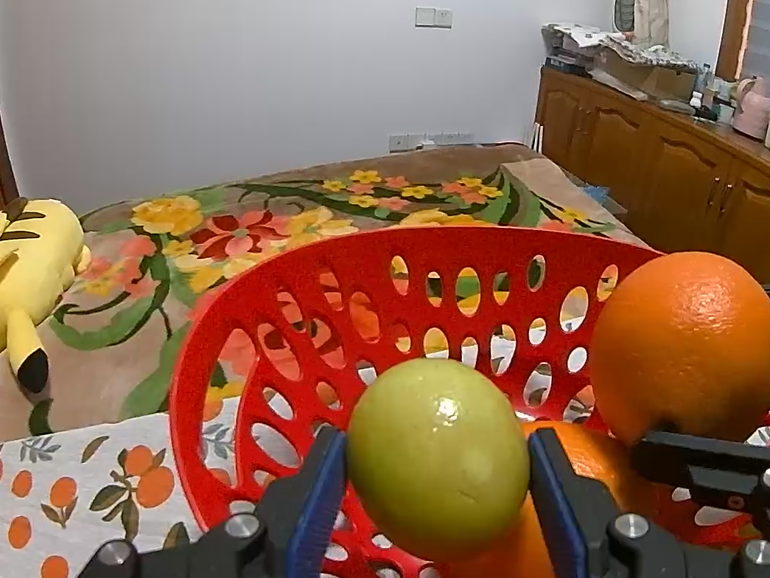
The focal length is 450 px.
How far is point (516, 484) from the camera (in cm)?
10.5
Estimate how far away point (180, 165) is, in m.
1.65
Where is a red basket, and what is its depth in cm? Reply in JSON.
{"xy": [332, 312], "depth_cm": 22.0}
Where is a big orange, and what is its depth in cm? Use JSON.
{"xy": [684, 348], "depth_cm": 12.9}
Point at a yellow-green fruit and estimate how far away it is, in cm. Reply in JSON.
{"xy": [438, 464], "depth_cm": 9.9}
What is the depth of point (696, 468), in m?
0.11
